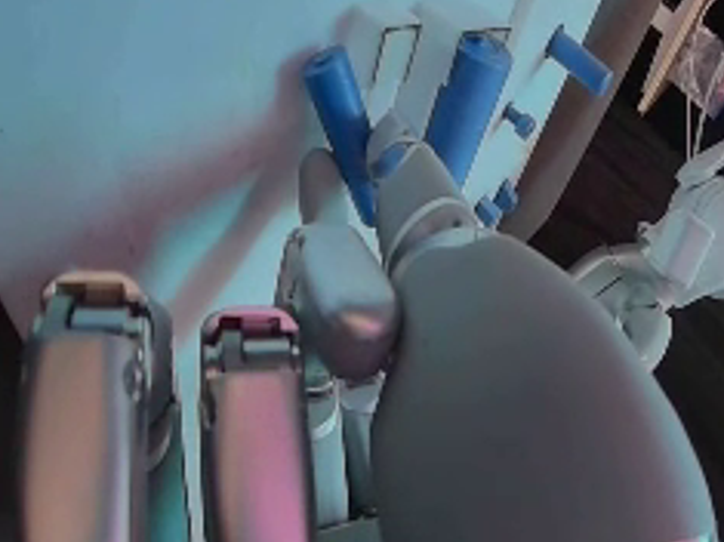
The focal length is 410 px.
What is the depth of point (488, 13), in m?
0.175
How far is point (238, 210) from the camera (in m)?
0.128
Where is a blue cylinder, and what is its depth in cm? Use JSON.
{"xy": [482, 66], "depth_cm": 14.1}
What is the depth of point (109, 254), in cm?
9.4
